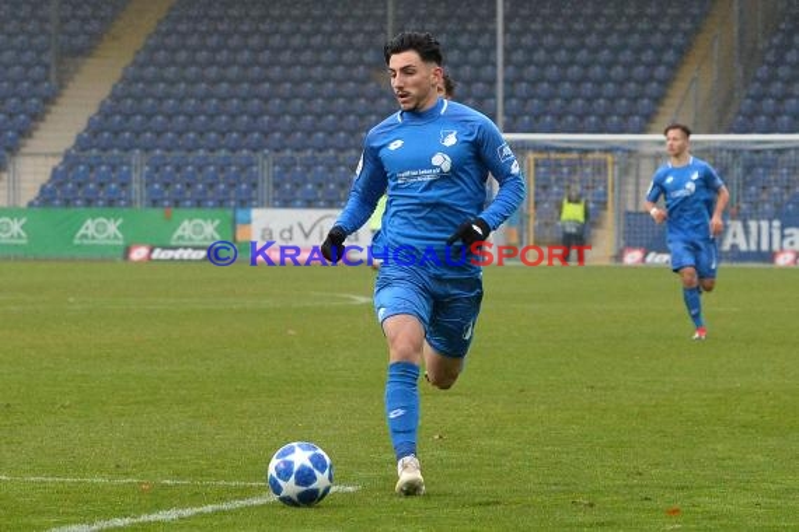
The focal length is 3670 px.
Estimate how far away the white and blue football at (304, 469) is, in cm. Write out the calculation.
Edges: (266, 474), (333, 474)
Actual span ≈ 28.8 cm
Span in the image = 333 − 266 = 67 px
Depth = focal length × actual span / span in the image = 3670 × 28.8 / 67 = 1577.6 cm
